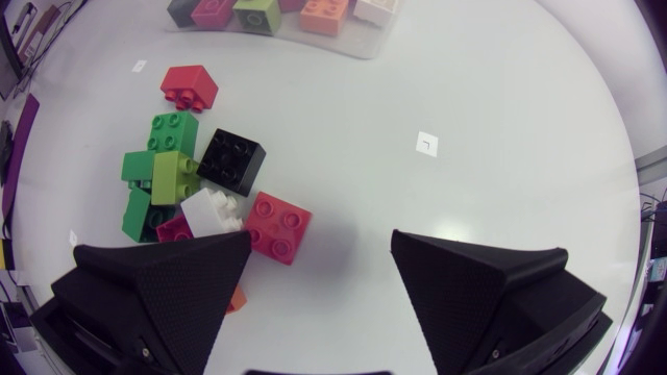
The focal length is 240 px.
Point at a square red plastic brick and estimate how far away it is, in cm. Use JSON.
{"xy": [276, 223], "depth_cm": 12.2}
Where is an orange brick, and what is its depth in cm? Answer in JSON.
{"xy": [323, 11], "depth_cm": 12.7}
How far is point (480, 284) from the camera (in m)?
0.044
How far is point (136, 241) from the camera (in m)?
0.107
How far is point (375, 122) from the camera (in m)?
0.156
